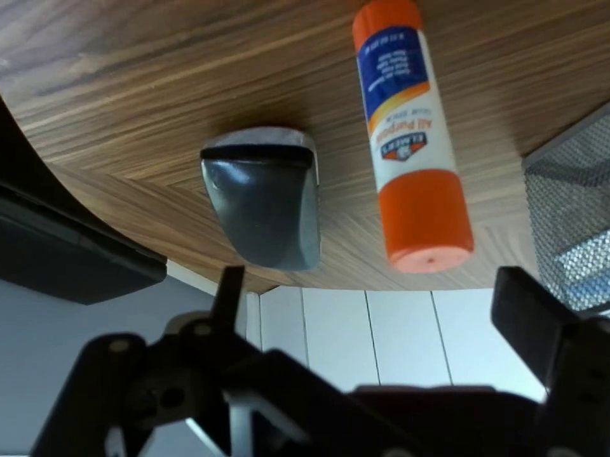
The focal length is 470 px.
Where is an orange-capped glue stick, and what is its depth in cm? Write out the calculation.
Position in the image: (411, 127)
Opposite edges: (370, 143), (446, 127)
Span in pixels = sqrt((446 - 370)**2 + (143 - 127)**2) = 78 px
Physical span ~ 2.7 cm
Distance = focal length * physical span / span in pixels = 470 * 2.7 / 78 = 16.3 cm
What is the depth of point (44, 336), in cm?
193.1
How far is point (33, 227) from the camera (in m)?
1.494
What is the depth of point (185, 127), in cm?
25.1
